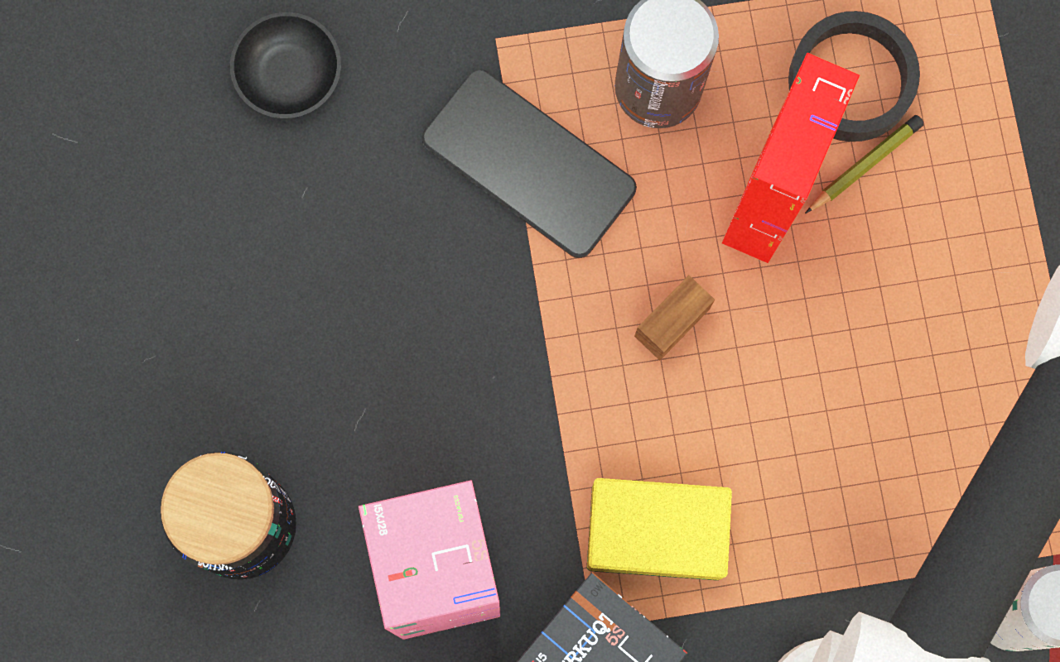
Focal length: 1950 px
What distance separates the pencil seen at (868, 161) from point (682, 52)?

0.6 feet.

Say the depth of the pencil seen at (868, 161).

4.8 feet.

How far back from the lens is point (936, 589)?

3.7 feet.

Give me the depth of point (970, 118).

4.8 feet.

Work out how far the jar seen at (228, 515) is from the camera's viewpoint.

4.2 feet.

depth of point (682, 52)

4.4 feet.

